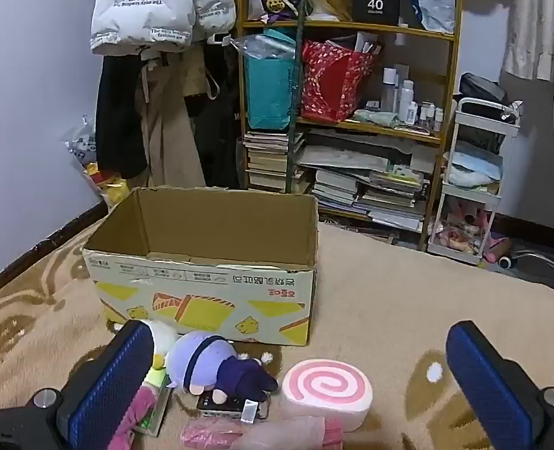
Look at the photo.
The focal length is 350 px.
Question: Where along the depth axis is the pink plush bear at (127, 435), counting from the camera?
A. 43.9 cm
B. 26.6 cm
Answer: B

Question: Which has more distance from the camera: the purple doll at (217, 365) or the point at (493, 57)?
A. the point at (493, 57)
B. the purple doll at (217, 365)
Answer: A

Question: What's the depth to the open cardboard box at (206, 278)?
A. 32.2 cm
B. 16.7 cm
Answer: A

Question: depth from camera for the cluttered shelf at (352, 75)
A. 197.0 cm
B. 98.4 cm
C. 49.1 cm
D. 394.6 cm
Answer: B

Question: Which one is farther, camera-wise: the pink swirl-roll cushion at (327, 387) or the point at (154, 127)?
A. the point at (154, 127)
B. the pink swirl-roll cushion at (327, 387)
Answer: A

Question: Does the point at (28, 225) appear deeper in the image than the point at (31, 358)?
A. Yes
B. No
Answer: A

Question: How far into the scene is the point at (49, 286), counting from the camera?
A. 22.5 cm
B. 45.7 cm
Answer: B

Question: distance the pink plush bear at (127, 435) and the cluttered shelf at (352, 75)
A. 156.4 cm
B. 69.9 cm
C. 104.6 cm
Answer: C

